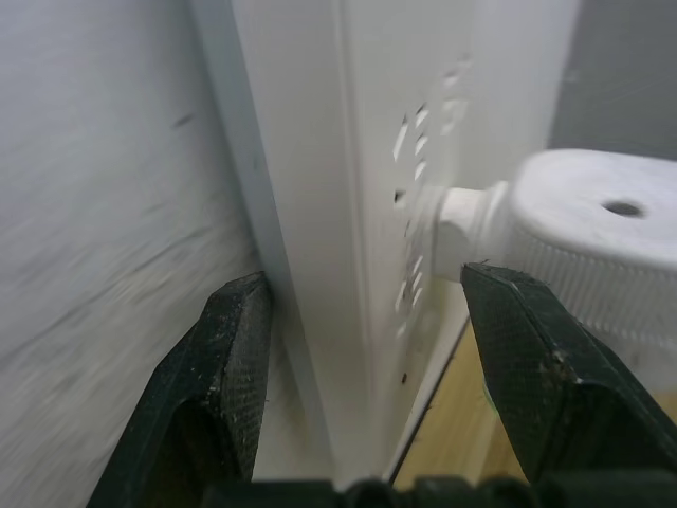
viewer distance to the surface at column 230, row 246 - 9.5 cm
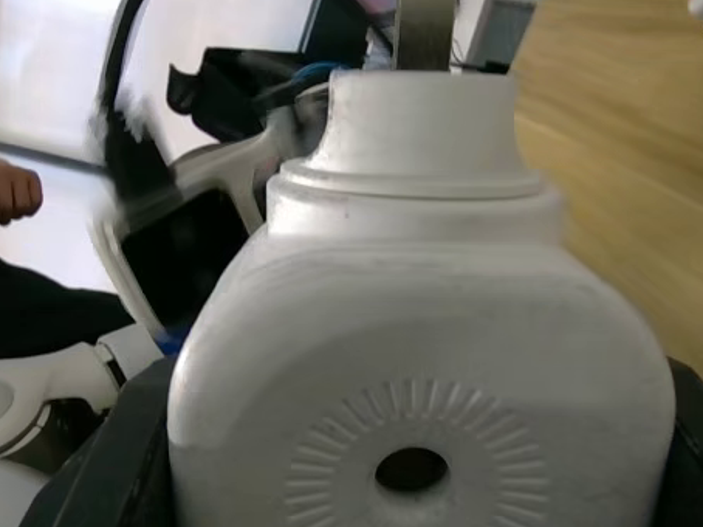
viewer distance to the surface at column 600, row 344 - 6.3 cm
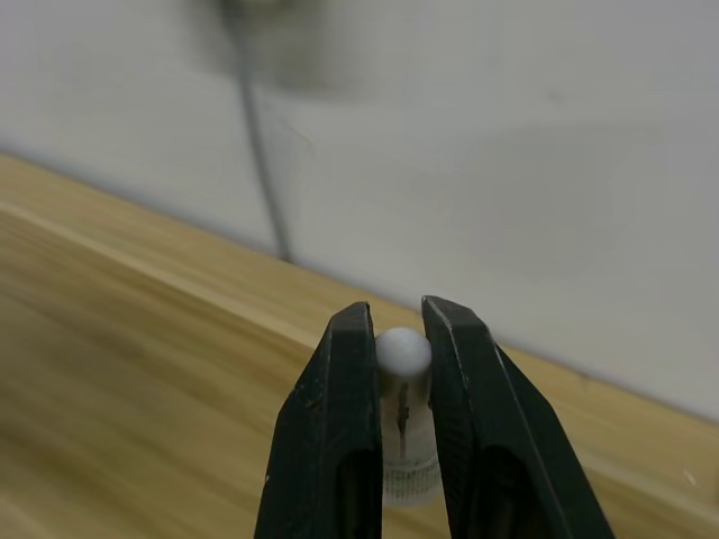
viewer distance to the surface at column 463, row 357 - 7.2 cm
